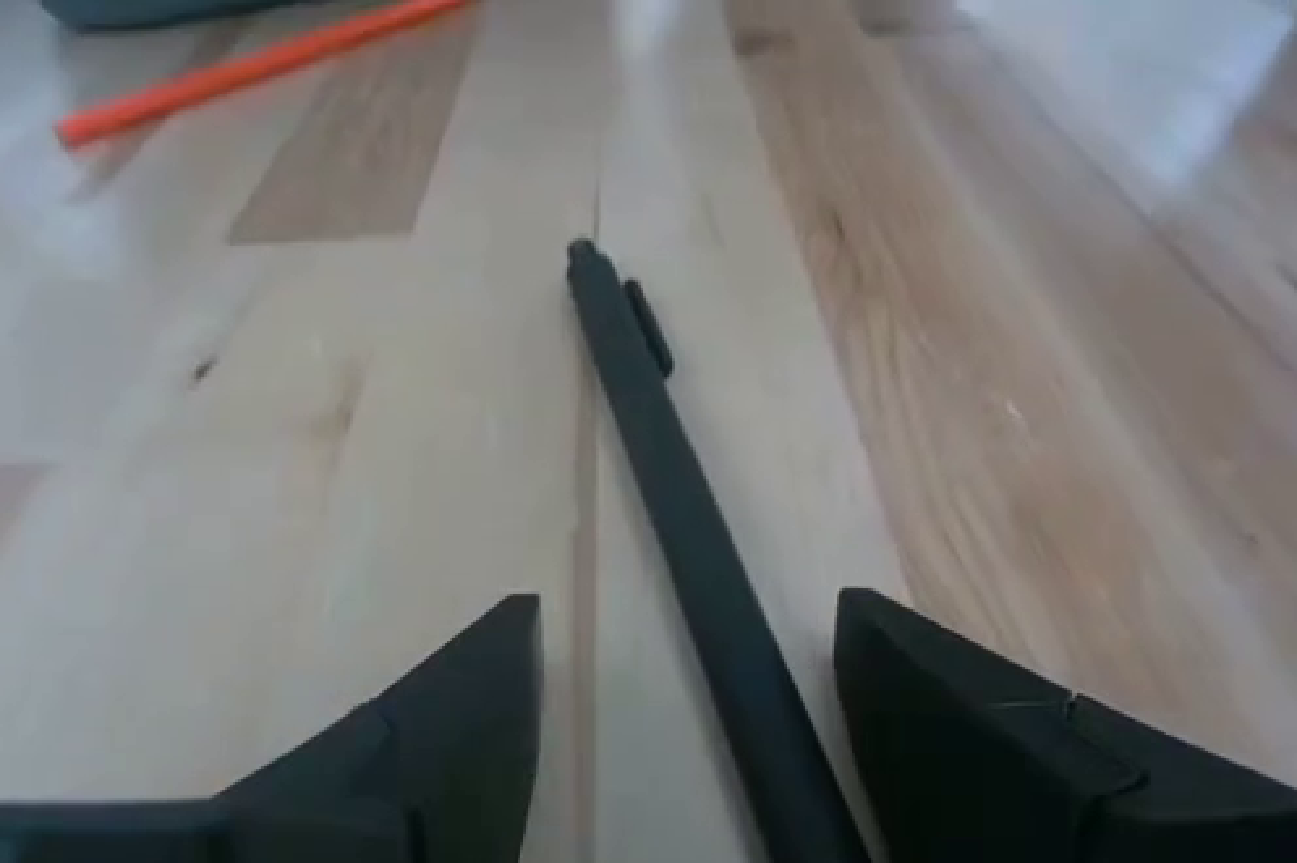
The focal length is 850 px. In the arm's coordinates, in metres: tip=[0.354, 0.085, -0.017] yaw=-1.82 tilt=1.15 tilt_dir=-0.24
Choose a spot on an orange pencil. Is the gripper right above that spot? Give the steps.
Orange pencil: pixel (197, 87)
Going straight down, the gripper lands at: (689, 637)
Gap right in the picture ≈ -0.142 m
Gap up in the picture ≈ 0.212 m
Picture right, in the arm's axes = (cos(yaw), sin(yaw)) = (cos(-1.82), sin(-1.82)) = (-0.247, -0.969)
Picture up, in the arm's axes = (-sin(yaw), cos(yaw)) = (0.969, -0.247)
Move = gap right × picture right + gap up × picture up = -0.142 × (-0.247, -0.969) + 0.212 × (0.969, -0.247) = (0.241, 0.085) m
Target = tip + move = (0.354, 0.085) + (0.241, 0.085) = (0.595, 0.170) m
Length of the move = √(0.241² + 0.085²) = 0.256 m
Lined up (within 0.02 m)? 0.256 ≥ 0.02, so no
